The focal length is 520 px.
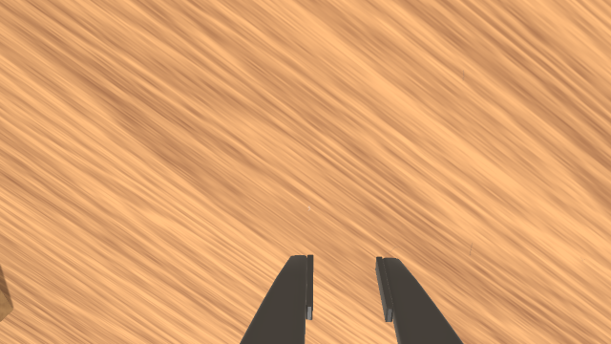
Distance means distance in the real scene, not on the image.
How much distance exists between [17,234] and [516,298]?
0.808 ft

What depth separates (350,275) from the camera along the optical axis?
0.245m

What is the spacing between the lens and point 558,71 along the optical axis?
196 mm

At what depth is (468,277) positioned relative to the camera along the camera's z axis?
236 millimetres

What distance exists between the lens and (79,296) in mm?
275

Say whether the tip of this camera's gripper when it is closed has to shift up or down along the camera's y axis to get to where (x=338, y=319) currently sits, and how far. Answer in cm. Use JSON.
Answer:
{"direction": "down", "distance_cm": 4.8}

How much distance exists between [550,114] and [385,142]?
6.5 cm

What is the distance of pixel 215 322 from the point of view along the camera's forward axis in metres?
0.268

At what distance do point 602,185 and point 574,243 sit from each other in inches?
1.10

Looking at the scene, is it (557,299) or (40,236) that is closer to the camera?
(557,299)

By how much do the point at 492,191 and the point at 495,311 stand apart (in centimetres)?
6.1

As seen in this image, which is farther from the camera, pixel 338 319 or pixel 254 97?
pixel 338 319

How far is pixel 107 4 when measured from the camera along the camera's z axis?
0.697 feet

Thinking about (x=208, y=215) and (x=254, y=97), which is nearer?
(x=254, y=97)

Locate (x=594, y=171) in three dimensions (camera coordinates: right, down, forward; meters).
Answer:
(0.116, 0.000, 0.209)

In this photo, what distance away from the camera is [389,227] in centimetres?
23.2

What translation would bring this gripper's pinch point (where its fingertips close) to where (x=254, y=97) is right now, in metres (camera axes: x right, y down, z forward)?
(-0.032, -0.056, 0.075)

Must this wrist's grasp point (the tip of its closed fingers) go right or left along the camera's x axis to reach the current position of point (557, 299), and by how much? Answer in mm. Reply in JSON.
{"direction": "right", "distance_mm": 103}

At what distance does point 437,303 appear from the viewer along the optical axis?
243mm

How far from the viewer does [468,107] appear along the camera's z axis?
20.7 cm

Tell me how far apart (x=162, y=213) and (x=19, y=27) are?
0.333 feet

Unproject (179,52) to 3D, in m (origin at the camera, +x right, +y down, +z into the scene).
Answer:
(-0.053, -0.050, 0.216)

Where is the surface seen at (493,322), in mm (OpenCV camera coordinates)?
(88, 71, 243)

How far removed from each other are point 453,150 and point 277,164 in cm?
7.5

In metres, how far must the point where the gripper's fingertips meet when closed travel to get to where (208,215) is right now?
0.115
